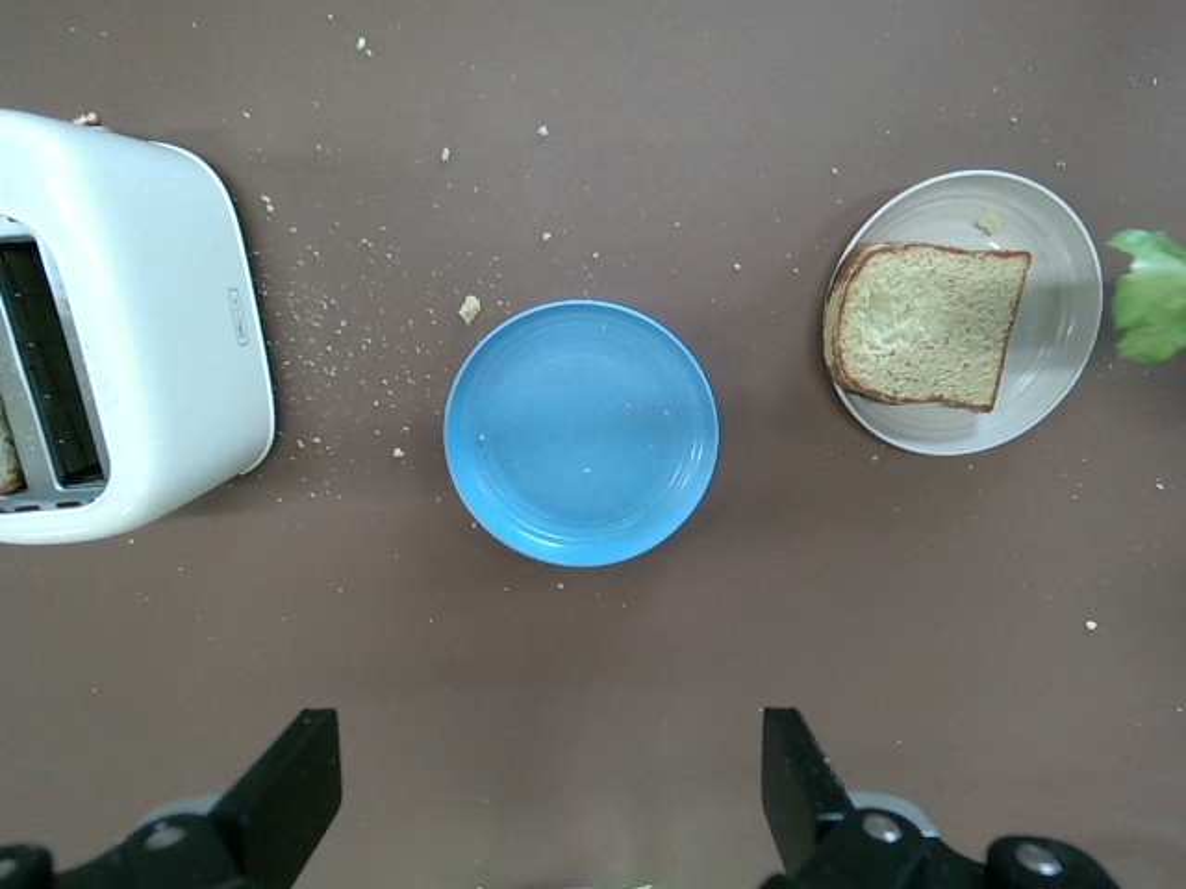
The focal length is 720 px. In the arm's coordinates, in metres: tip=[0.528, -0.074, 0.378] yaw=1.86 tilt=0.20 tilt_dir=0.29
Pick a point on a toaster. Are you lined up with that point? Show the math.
Toaster: at (138, 402)
Going straight down, the gripper lands at: (584, 392)
Error right in the picture ≈ -0.230 m
Error up in the picture ≈ 0.031 m
Picture right, in the arm's axes = (cos(yaw), sin(yaw)) = (cos(1.86), sin(1.86)) = (-0.285, 0.958)
Picture up, in the arm's axes = (-sin(yaw), cos(yaw)) = (-0.958, -0.285)
Move = error right × picture right + error up × picture up = -0.230 × (-0.285, 0.958) + 0.031 × (-0.958, -0.285) = (0.036, -0.229) m
New position = tip + move = (0.528, -0.074) + (0.036, -0.229) = (0.564, -0.303) m
Length of the move = √(0.036² + (-0.229)²) = 0.232 m
Lined up (within 0.02 m)? 0.232 ≥ 0.02, so no
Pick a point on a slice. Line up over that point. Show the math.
Slice: at (920, 315)
Going straight down, the gripper lands at: (584, 392)
Error right in the picture ≈ 0.231 m
Error up in the picture ≈ 0.054 m
Picture right, in the arm's axes = (cos(yaw), sin(yaw)) = (cos(1.86), sin(1.86)) = (-0.285, 0.958)
Picture up, in the arm's axes = (-sin(yaw), cos(yaw)) = (-0.958, -0.285)
Move = error right × picture right + error up × picture up = 0.231 × (-0.285, 0.958) + 0.054 × (-0.958, -0.285) = (-0.118, 0.206) m
New position = tip + move = (0.528, -0.074) + (-0.118, 0.206) = (0.410, 0.132) m
Length of the move = √((-0.118)² + 0.206²) = 0.237 m
Lined up before moving (within 0.02 m)? 0.237 ≥ 0.02, so no
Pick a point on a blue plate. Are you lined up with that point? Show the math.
Blue plate: at (582, 434)
Going straight down, the gripper lands at: (584, 392)
Error right in the picture ≈ -0.001 m
Error up in the picture ≈ -0.032 m
Picture right, in the arm's axes = (cos(yaw), sin(yaw)) = (cos(1.86), sin(1.86)) = (-0.285, 0.958)
Picture up, in the arm's axes = (-sin(yaw), cos(yaw)) = (-0.958, -0.285)
Move = error right × picture right + error up × picture up = -0.001 × (-0.285, 0.958) + (-0.032) × (-0.958, -0.285) = (0.031, 0.008) m
New position = tip + move = (0.528, -0.074) + (0.031, 0.008) = (0.559, -0.066) m
Length of the move = √(0.031² + 0.008²) = 0.032 m
Lined up (within 0.02 m)? 0.032 ≥ 0.02, so no
